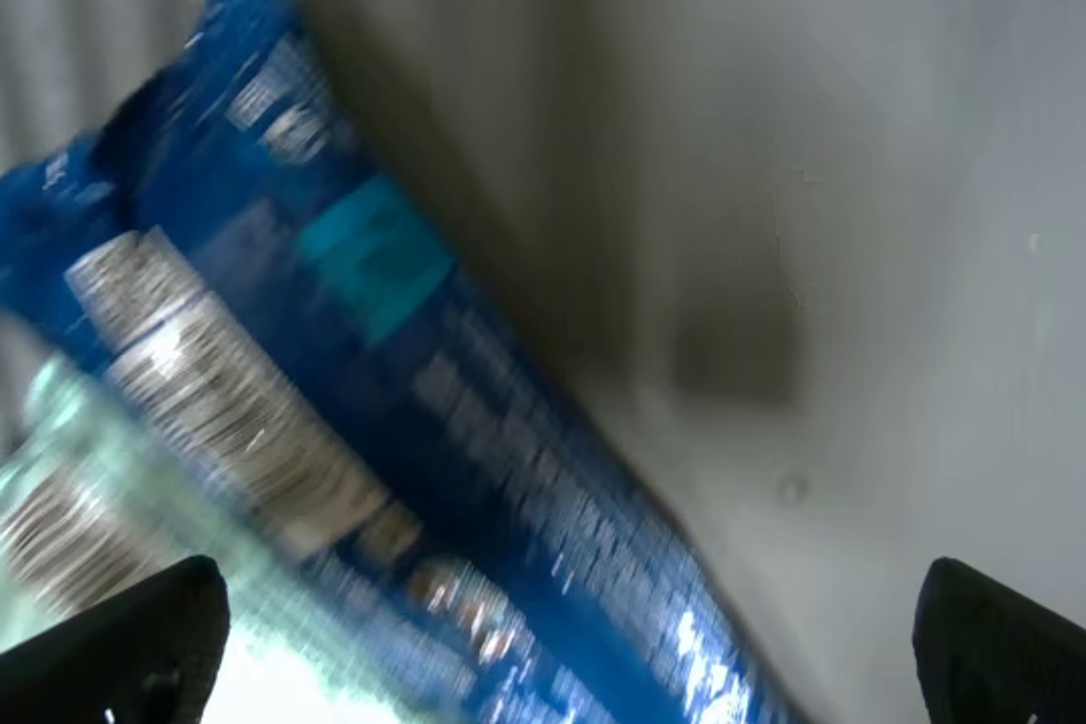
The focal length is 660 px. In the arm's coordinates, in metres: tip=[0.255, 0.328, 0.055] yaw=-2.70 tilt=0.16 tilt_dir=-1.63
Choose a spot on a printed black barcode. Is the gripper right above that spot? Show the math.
Printed black barcode: at (77, 555)
Spot straight below the gripper: (545, 510)
Offset right in the picture: about -0.078 m
Offset up in the picture: about -0.003 m
Picture right, in the arm's axes = (cos(yaw), sin(yaw)) = (cos(-2.70), sin(-2.70)) = (-0.904, -0.427)
Picture up, in the arm's axes = (-sin(yaw), cos(yaw)) = (0.427, -0.904)
Move = offset right * picture right + offset up * picture up = -0.078 * (-0.904, -0.427) + (-0.003) * (0.427, -0.904) = (0.069, 0.036) m
Goal = tip + move = (0.255, 0.328) + (0.069, 0.036) = (0.324, 0.364) m
Length of the move = sqrt(0.069^2 + 0.036^2) = 0.078 m
Lined up (within 0.02 m)? 0.078 >= 0.02, so no
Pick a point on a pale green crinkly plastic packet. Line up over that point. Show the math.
Pale green crinkly plastic packet: at (85, 515)
Spot straight below the gripper: (545, 510)
Offset right in the picture: about -0.077 m
Offset up in the picture: about 0.003 m
Picture right, in the arm's axes = (cos(yaw), sin(yaw)) = (cos(-2.70), sin(-2.70)) = (-0.904, -0.427)
Picture up, in the arm's axes = (-sin(yaw), cos(yaw)) = (0.427, -0.904)
Move = offset right * picture right + offset up * picture up = -0.077 * (-0.904, -0.427) + 0.003 * (0.427, -0.904) = (0.071, 0.030) m
Goal = tip + move = (0.255, 0.328) + (0.071, 0.030) = (0.326, 0.358) m
Length of the move = sqrt(0.071^2 + 0.030^2) = 0.077 m
Lined up already (within 0.02 m)? 0.077 >= 0.02, so no
